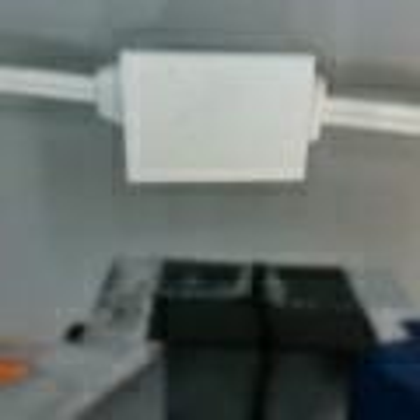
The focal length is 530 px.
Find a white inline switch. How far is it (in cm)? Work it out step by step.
Position in the image: (218, 117)
Opposite edges: (218, 54), (218, 180)
Size in the image = 180 - 54 = 126 px
Physical size: about 2.9 cm
Distance from the camera = focal length * physical size / size in the image = 530 * 2.9 / 126 = 12.2 cm
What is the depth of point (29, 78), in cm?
14.0
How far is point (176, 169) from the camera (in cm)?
13.0
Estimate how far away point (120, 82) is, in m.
0.129
